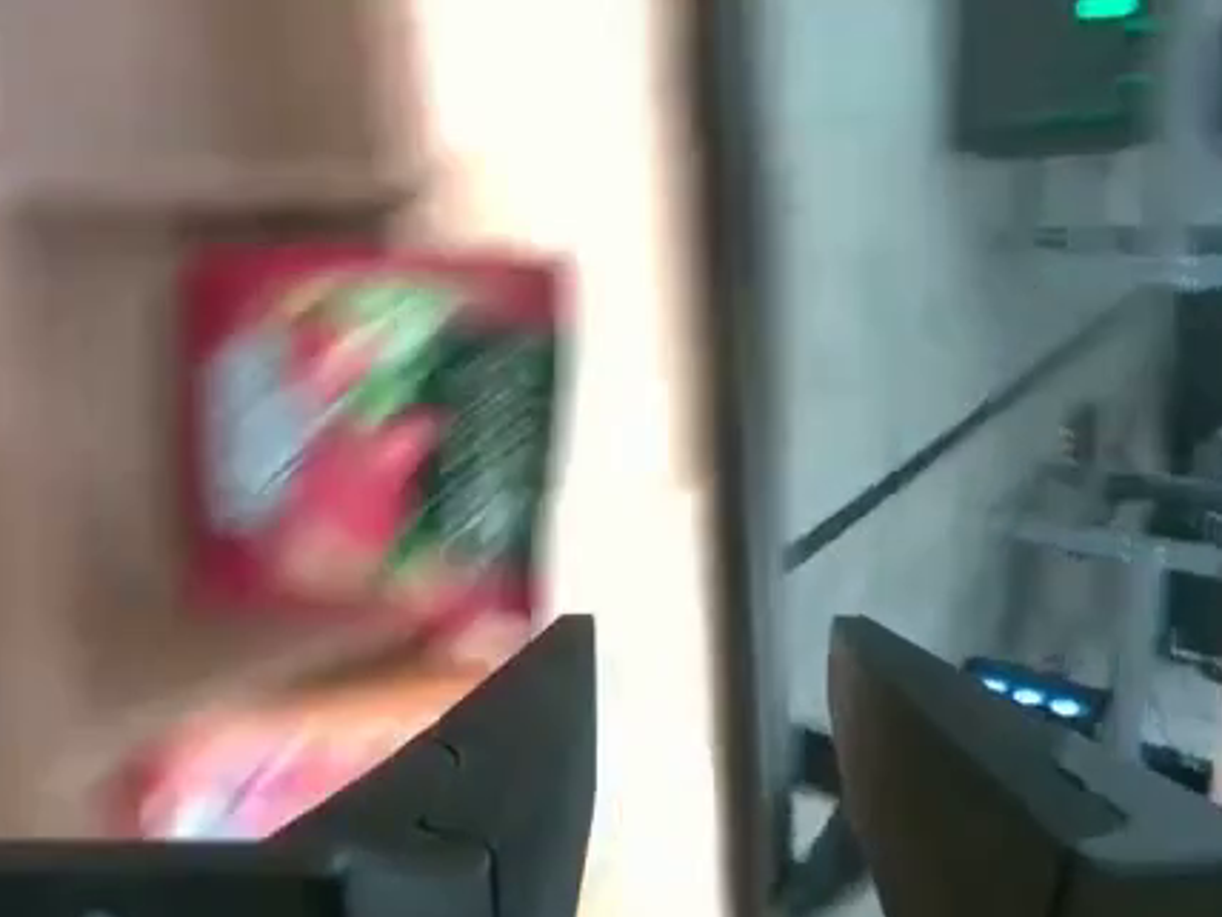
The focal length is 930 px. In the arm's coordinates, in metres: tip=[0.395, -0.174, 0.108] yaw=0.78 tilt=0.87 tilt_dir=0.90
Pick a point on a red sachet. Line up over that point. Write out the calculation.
Red sachet: pixel (369, 441)
Going straight down, the gripper lands at: (435, 549)
Error right in the image ≈ -0.005 m
Error up in the image ≈ 0.016 m
Image right, in the arm's axes = (cos(yaw), sin(yaw)) = (cos(0.78), sin(0.78)) = (0.711, 0.703)
Image up, in the arm's axes = (-sin(yaw), cos(yaw)) = (-0.703, 0.711)
Move = error right * image right + error up * image up = -0.005 * (0.711, 0.703) + 0.016 * (-0.703, 0.711) = (-0.015, 0.008) m
New position = tip + move = (0.395, -0.174) + (-0.015, 0.008) = (0.380, -0.166) m
Length of the move = sqrt((-0.015)^2 + 0.008^2) = 0.017 m
Lined up to begin with (within 0.02 m)? 0.017 < 0.02, so yes
